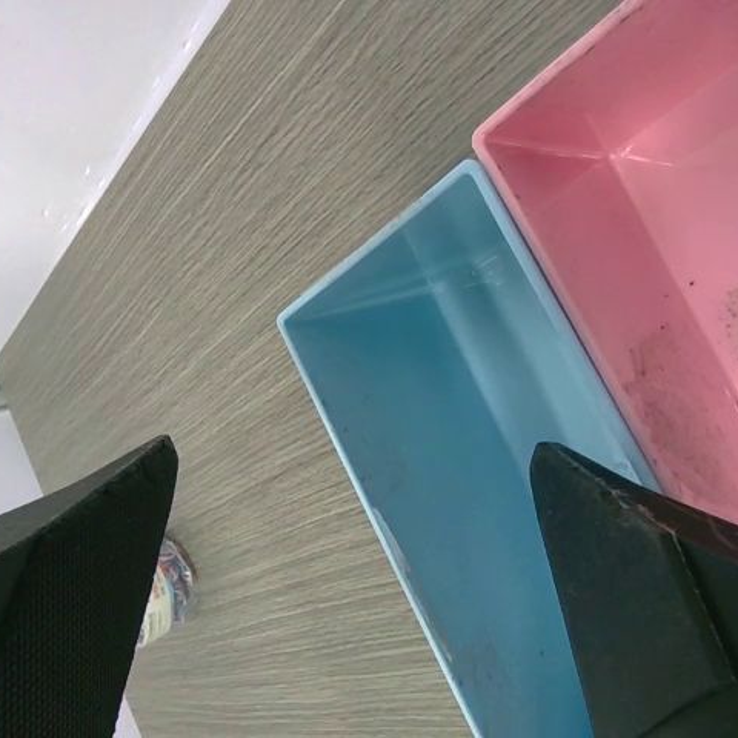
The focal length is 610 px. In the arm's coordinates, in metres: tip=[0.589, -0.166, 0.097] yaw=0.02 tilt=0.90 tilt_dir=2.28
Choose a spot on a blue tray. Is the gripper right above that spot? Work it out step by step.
Blue tray: pixel (443, 362)
Spot straight below the gripper: (495, 389)
Error right in the image ≈ -0.014 m
Error up in the image ≈ 0.009 m
Image right, in the arm's axes = (cos(yaw), sin(yaw)) = (cos(0.02), sin(0.02)) = (1.000, 0.020)
Image up, in the arm's axes = (-sin(yaw), cos(yaw)) = (-0.020, 1.000)
Move = error right · image right + error up · image up = -0.014 · (1.000, 0.020) + 0.009 · (-0.020, 1.000) = (-0.014, 0.009) m
New position = tip + move = (0.589, -0.166) + (-0.014, 0.009) = (0.575, -0.157) m
Distance to move = √((-0.014)² + 0.009²) = 0.017 m
Lined up (within 0.02 m)? 0.017 < 0.02, so yes
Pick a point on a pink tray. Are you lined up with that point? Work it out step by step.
Pink tray: pixel (678, 168)
Spot straight below the gripper: (495, 389)
Error right in the image ≈ 0.050 m
Error up in the image ≈ 0.068 m
Image right, in the arm's axes = (cos(yaw), sin(yaw)) = (cos(0.02), sin(0.02)) = (1.000, 0.020)
Image up, in the arm's axes = (-sin(yaw), cos(yaw)) = (-0.020, 1.000)
Move = error right · image right + error up · image up = 0.050 · (1.000, 0.020) + 0.068 · (-0.020, 1.000) = (0.049, 0.069) m
New position = tip + move = (0.589, -0.166) + (0.049, 0.069) = (0.638, -0.097) m
Distance to move = √(0.049² + 0.069²) = 0.085 m
Lined up (within 0.02 m)? 0.085 ≥ 0.02, so no
